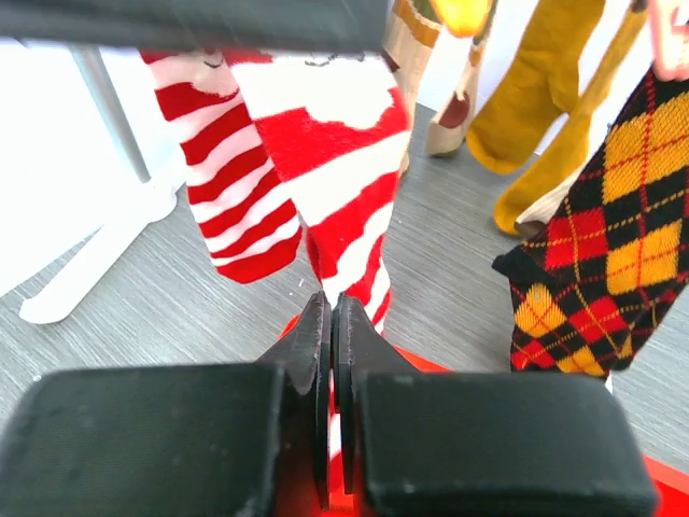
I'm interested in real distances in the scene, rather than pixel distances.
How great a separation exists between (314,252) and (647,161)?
160 mm

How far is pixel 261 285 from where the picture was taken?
458 millimetres

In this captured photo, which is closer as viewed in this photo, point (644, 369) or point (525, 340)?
point (525, 340)

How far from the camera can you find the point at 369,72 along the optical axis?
137 mm

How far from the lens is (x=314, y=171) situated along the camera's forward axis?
0.410 ft

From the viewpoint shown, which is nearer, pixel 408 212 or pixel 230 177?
pixel 230 177

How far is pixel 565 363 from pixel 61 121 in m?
0.566

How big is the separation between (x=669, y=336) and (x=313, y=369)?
48.8 cm

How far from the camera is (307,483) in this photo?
0.061m

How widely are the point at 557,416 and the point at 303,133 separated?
0.353ft

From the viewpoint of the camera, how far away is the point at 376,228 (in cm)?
14.9

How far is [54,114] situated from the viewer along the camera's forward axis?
466 mm

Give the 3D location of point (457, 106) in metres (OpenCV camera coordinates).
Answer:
(0.124, -0.170, 0.470)

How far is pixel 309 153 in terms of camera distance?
12.4cm

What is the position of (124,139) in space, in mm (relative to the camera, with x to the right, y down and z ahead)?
(-233, -124, 439)

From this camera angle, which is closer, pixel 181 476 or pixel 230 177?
pixel 181 476

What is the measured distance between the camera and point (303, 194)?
0.402 feet

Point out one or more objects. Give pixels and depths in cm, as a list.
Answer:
- dark argyle sock (602, 237): 22.4 cm
